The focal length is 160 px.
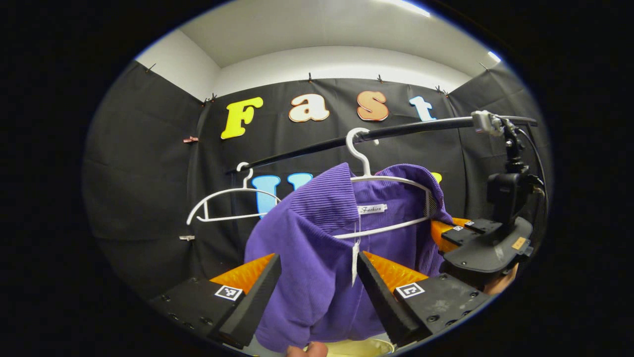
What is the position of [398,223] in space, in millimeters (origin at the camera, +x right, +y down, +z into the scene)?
(154, 88, 258)

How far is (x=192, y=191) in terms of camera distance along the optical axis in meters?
0.789

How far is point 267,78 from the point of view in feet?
3.368

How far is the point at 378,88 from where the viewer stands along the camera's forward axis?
2.804 ft

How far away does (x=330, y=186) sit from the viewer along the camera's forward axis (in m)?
0.217

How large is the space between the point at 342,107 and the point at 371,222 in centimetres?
83.1

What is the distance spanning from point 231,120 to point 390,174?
101.9cm

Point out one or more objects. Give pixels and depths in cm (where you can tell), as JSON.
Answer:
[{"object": "white hanger", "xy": [368, 172]}, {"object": "purple jacket", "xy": [317, 243], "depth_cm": 21.4}, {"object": "black rail", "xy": [396, 132], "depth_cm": 21.6}, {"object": "laundry hamper", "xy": [369, 345]}]

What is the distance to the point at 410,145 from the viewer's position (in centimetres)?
78.4

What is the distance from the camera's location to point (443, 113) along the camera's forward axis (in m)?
0.788

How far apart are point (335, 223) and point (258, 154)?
2.478 ft

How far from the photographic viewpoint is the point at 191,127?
0.804 meters

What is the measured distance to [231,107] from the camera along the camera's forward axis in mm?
878

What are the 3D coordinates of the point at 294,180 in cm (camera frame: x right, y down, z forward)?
(-11.1, -0.8, 80.0)

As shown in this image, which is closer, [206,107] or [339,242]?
[339,242]

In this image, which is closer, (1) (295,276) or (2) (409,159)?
(1) (295,276)

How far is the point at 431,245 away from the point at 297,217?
0.254 m

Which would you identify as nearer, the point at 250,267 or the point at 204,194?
the point at 250,267
